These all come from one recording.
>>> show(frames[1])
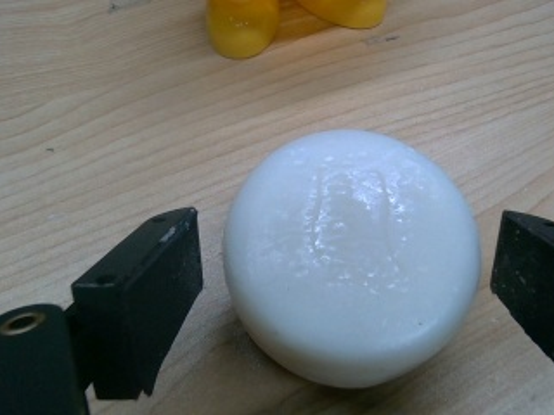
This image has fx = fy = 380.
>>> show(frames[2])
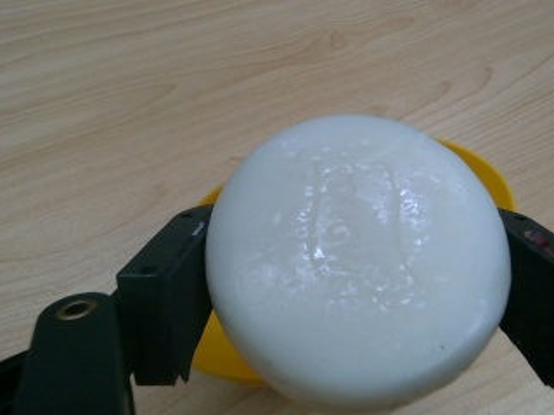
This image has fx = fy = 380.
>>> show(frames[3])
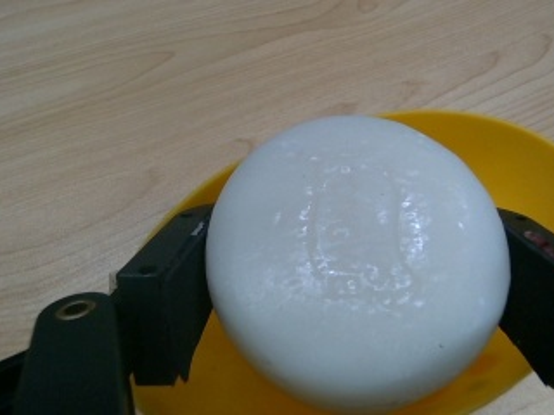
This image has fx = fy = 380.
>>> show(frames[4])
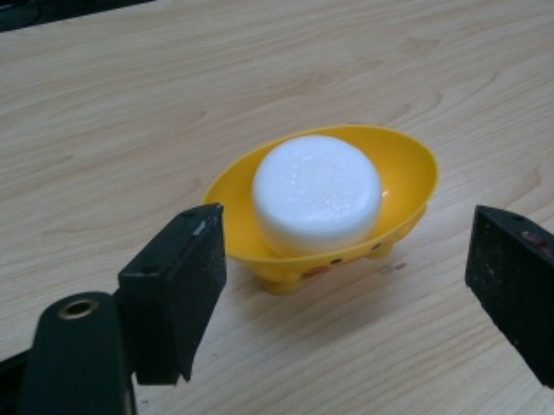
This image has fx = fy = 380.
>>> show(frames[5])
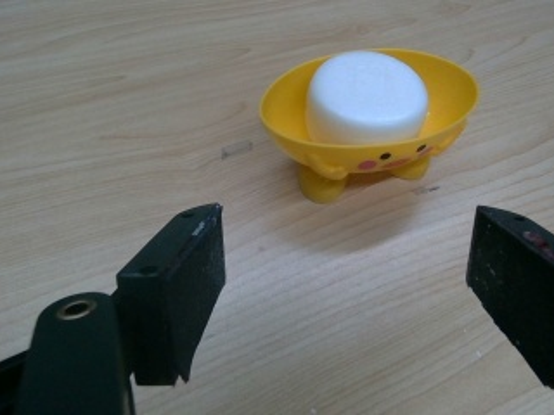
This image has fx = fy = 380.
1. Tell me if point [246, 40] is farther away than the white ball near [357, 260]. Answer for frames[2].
yep
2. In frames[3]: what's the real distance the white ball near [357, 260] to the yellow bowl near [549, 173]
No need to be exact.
about 73 mm
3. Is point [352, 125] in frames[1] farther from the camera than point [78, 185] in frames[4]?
nope
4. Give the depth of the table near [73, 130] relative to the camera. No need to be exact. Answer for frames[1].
about 154 mm
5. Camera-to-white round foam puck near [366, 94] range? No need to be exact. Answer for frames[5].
about 189 mm
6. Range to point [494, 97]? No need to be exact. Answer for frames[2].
about 218 mm
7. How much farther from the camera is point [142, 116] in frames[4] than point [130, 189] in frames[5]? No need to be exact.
65 mm
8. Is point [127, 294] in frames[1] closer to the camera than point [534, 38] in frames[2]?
yep
